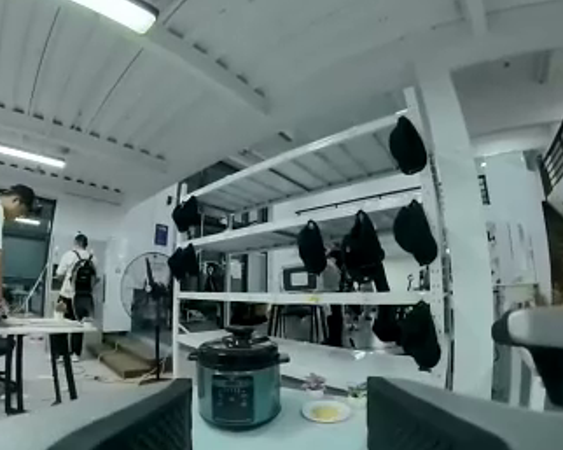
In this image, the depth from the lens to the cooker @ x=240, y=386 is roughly sixty centimetres.
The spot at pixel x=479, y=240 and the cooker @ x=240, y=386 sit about one hundred thirty-eight centimetres from each other.
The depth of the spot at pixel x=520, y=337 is thirteen centimetres.
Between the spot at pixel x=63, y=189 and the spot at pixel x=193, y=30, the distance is three hundred ninety-six centimetres.
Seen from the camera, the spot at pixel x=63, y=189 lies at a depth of three hundred ninety-seven centimetres.
